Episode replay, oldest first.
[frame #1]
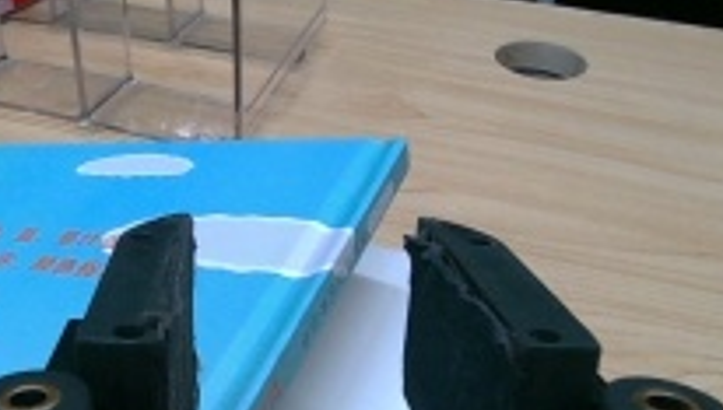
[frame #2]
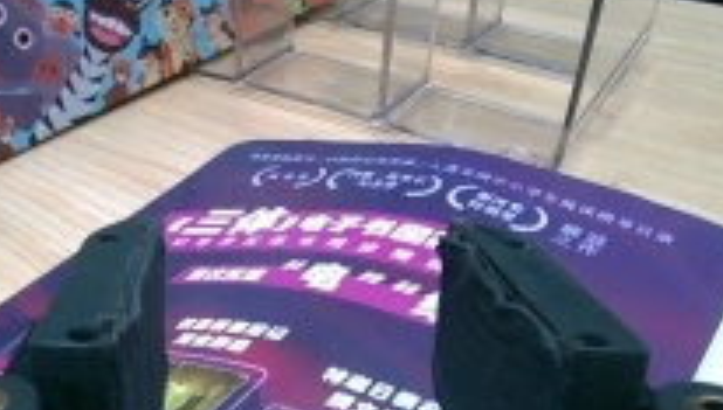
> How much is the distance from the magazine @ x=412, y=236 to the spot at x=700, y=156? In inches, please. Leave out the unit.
7.4
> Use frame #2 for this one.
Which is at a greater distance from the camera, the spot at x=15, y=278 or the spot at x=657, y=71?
spot at x=657, y=71
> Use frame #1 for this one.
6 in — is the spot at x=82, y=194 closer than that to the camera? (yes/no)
no
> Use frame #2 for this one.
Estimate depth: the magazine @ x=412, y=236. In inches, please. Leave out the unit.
8.4
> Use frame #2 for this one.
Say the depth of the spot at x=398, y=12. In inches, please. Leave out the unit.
12.9
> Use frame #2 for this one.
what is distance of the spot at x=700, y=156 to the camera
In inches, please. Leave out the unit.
13.7
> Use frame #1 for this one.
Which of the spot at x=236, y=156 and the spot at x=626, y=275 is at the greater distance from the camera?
spot at x=626, y=275
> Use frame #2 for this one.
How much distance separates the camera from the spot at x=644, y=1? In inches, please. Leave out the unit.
14.2
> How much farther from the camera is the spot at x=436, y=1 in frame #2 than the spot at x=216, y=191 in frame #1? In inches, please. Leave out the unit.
5.8
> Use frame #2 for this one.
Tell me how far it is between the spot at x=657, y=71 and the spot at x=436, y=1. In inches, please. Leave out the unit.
5.2
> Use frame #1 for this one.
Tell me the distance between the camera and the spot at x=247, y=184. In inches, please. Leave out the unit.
8.2
